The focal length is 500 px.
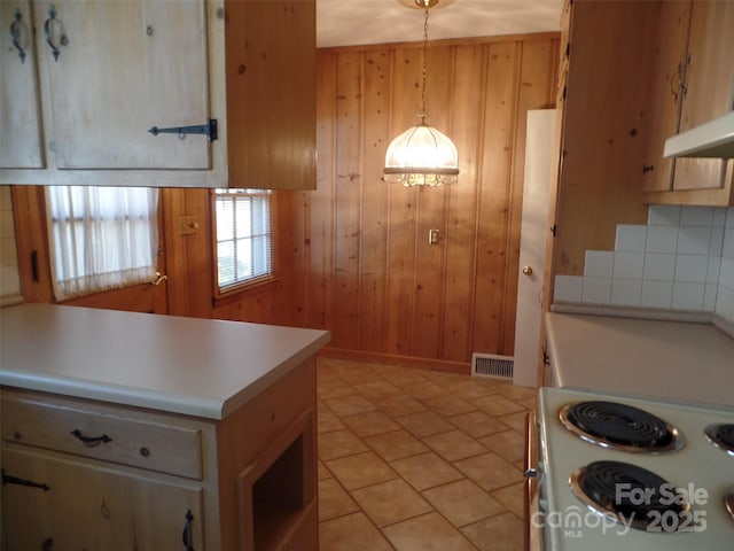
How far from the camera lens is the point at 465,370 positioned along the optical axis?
4.21 meters

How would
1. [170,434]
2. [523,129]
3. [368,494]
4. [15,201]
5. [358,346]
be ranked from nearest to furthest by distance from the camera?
[170,434]
[15,201]
[368,494]
[523,129]
[358,346]

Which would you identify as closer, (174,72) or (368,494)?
(174,72)

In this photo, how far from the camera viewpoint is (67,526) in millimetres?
1505

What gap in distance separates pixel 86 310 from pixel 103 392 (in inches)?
37.0

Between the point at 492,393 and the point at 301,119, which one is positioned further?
the point at 492,393

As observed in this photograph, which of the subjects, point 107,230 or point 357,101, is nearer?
point 107,230

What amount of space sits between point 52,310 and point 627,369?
2.23 m

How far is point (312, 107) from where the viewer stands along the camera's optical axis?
174cm

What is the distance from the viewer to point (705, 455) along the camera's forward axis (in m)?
1.14

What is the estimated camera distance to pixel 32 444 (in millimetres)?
1494

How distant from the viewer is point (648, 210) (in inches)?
89.5

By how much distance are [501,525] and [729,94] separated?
6.36 feet

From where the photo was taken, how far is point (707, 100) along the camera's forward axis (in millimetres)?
1455

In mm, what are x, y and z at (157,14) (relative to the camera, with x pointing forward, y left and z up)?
(1419, 590, 736)

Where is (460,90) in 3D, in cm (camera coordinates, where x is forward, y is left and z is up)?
(392, -73, 144)

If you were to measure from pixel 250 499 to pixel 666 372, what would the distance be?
4.51ft

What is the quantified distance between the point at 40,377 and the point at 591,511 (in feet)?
4.65

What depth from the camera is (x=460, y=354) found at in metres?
4.23

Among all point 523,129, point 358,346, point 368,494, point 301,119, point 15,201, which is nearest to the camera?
point 301,119

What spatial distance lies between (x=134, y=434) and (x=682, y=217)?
232 centimetres

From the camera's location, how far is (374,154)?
4.21 m

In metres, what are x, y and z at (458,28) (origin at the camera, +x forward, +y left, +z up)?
(3.63, -0.66, 1.78)
